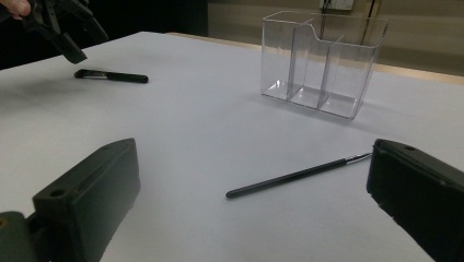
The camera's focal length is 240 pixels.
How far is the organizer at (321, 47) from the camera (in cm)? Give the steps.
True size ~ 12.5 cm
Edge pixels: (262, 60), (371, 69)
Apparent size = sqrt((371 - 262)**2 + (69 - 60)**2) = 109 px
Distance from the camera = focal length * true size / apparent size = 240 * 12.5 / 109 = 27.5 cm
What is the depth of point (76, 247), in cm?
5.6
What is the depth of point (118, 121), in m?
0.294
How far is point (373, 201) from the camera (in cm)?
18.5
